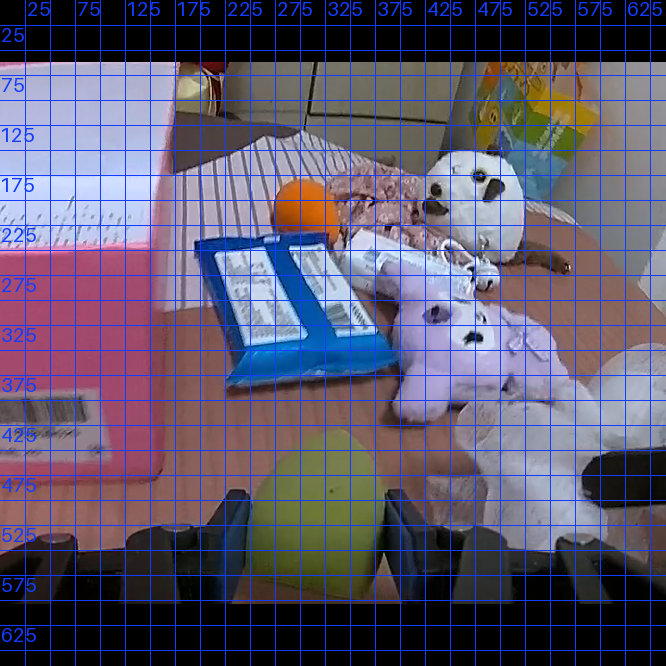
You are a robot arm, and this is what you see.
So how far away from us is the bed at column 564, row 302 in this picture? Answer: 386 millimetres
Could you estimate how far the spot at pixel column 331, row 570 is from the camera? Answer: 127 millimetres
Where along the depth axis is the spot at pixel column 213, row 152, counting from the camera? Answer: 462 millimetres
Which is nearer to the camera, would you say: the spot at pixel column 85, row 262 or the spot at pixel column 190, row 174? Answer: The spot at pixel column 85, row 262
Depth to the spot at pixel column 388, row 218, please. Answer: 366 millimetres
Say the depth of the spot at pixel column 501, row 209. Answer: 358 millimetres
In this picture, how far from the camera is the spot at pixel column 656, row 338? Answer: 382 millimetres
